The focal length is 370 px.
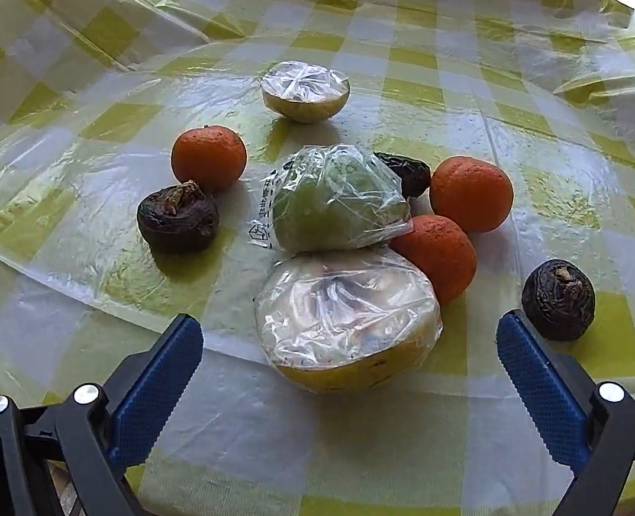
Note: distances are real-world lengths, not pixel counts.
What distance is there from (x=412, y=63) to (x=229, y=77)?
0.199m

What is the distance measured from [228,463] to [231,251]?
3.86 inches

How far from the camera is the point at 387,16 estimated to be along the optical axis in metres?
0.407

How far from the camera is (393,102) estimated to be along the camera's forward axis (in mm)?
280

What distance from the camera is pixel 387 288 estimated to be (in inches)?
4.80

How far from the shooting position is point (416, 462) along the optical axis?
0.115m

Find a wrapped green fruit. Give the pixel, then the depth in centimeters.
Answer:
(338, 202), 13.6 centimeters

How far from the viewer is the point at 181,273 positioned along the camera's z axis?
0.164 metres

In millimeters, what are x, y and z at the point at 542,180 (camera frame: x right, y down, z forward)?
(163, -53, 225)

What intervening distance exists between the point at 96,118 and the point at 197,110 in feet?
0.313

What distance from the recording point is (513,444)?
0.381 ft

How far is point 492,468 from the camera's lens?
0.111m

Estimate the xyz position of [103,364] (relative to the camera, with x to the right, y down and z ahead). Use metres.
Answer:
(-0.091, 0.047, 0.132)

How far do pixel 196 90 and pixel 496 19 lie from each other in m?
0.422

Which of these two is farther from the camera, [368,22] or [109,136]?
[368,22]

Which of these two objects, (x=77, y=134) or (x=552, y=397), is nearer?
(x=552, y=397)

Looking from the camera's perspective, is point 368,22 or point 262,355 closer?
point 262,355

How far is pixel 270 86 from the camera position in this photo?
0.226 metres

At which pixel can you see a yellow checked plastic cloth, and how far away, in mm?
(467, 444), 118 mm
